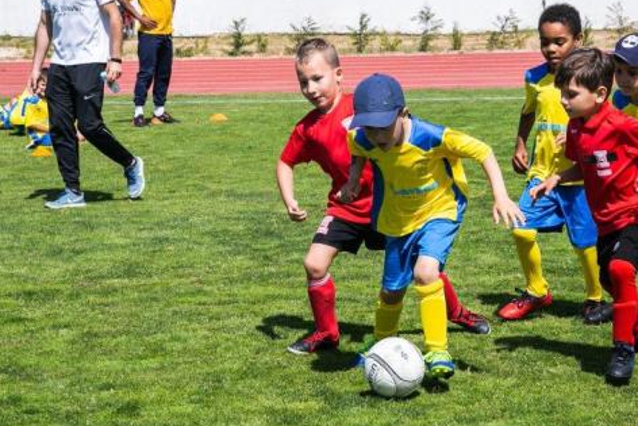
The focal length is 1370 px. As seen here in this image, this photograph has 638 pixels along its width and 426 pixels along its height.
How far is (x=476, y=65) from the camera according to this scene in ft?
96.2

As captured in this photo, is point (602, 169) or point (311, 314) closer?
point (602, 169)

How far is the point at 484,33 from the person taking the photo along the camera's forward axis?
120 feet

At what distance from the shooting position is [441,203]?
626cm

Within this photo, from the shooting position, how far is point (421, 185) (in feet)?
20.4

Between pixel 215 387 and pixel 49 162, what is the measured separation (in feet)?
28.7

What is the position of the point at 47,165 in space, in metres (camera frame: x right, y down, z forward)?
(-2.77, -0.49, 14.23)

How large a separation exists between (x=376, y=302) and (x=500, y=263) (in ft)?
4.25

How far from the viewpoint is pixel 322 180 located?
1258 centimetres

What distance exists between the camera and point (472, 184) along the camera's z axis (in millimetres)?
12346

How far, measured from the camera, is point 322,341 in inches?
265

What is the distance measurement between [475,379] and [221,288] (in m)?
2.49

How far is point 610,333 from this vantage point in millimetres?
6920

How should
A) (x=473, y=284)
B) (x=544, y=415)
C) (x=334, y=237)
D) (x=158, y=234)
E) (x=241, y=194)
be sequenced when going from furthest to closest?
(x=241, y=194)
(x=158, y=234)
(x=473, y=284)
(x=334, y=237)
(x=544, y=415)

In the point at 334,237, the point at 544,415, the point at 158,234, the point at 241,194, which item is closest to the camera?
the point at 544,415

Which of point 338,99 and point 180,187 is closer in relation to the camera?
point 338,99

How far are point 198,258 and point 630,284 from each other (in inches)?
148

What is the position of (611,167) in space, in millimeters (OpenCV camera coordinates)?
(1360, -214, 6278)

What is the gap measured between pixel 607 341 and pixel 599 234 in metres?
0.63

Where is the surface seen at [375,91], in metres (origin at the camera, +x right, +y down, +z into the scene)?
(0.24, -0.53, 5.94)

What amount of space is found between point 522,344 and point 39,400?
2.34 metres

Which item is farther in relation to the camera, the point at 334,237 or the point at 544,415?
the point at 334,237

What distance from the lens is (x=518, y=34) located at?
117ft
